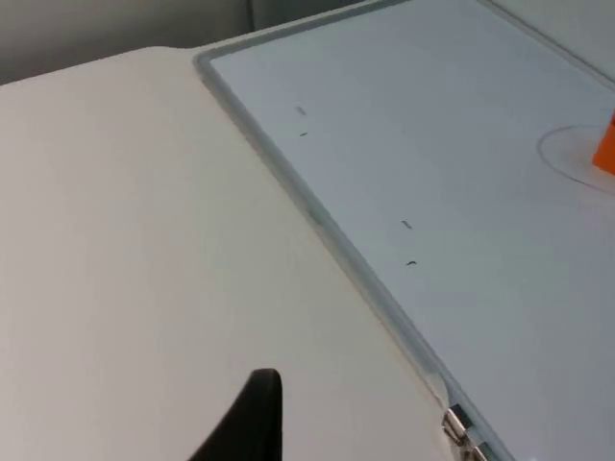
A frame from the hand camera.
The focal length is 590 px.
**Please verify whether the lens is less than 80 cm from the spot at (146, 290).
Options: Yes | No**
Yes

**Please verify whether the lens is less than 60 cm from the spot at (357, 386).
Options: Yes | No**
Yes

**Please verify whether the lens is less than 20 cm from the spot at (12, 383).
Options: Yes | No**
No

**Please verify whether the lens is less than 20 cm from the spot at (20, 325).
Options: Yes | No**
No

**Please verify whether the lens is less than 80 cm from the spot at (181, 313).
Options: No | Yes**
Yes

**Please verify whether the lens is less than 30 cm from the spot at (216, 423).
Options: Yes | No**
No

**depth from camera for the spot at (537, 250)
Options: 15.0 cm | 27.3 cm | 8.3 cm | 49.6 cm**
49.6 cm

